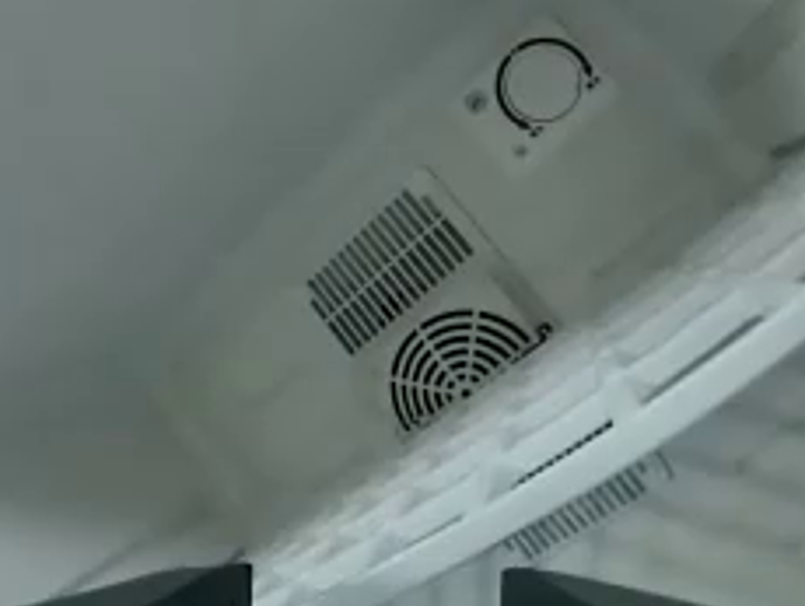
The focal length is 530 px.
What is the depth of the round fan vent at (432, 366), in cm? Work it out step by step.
Real size ~ 7.2 cm
Edges: (389, 397), (504, 316)
Apparent size = sqrt((504 - 389)**2 + (397 - 316)**2) = 141 px
Depth = focal length * real size / apparent size = 530 * 7.2 / 141 = 27.1 cm
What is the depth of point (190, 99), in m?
0.16
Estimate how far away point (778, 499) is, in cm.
21.8
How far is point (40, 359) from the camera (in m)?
0.22
